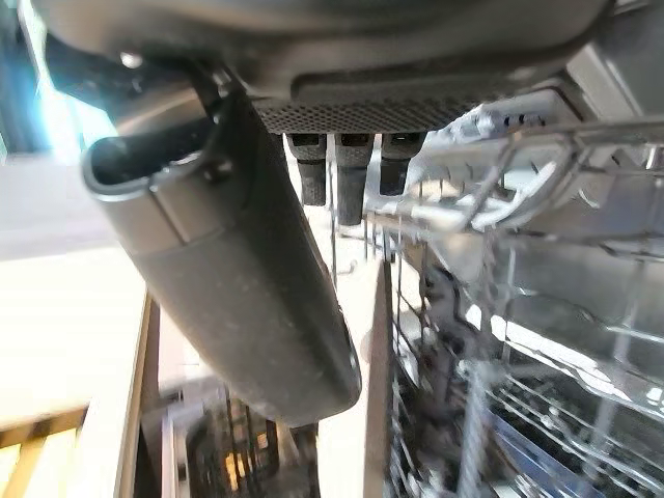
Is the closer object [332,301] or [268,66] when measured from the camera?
[268,66]

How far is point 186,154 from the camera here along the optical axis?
47mm

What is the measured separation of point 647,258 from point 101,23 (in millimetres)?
236

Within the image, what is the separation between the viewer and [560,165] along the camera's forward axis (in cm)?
17.9

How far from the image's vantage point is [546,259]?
20.4cm

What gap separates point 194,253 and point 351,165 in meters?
0.100

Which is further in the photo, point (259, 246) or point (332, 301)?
point (332, 301)

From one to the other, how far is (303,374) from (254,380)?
0.012m

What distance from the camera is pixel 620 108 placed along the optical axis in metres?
0.157

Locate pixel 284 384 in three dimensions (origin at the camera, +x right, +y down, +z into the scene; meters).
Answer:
(-0.011, 0.031, 0.077)

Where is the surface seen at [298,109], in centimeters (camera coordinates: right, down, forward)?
(-0.6, -2.9, 6.2)

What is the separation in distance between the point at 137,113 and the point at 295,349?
0.173 feet

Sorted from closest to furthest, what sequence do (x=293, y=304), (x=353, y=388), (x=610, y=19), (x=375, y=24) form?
(x=375, y=24) < (x=293, y=304) < (x=353, y=388) < (x=610, y=19)

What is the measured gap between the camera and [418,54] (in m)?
0.046

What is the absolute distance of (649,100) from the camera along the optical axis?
0.476 ft

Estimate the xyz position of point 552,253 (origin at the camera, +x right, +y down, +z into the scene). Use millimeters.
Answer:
(142, -3, 201)

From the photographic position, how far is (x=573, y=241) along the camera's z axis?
0.191 metres

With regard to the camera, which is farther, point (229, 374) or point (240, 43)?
point (229, 374)

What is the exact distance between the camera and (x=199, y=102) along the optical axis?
4.5 cm

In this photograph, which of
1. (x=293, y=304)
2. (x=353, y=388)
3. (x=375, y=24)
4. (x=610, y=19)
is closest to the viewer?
(x=375, y=24)

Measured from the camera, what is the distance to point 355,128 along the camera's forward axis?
0.073 m

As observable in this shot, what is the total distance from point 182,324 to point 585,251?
22.2 cm
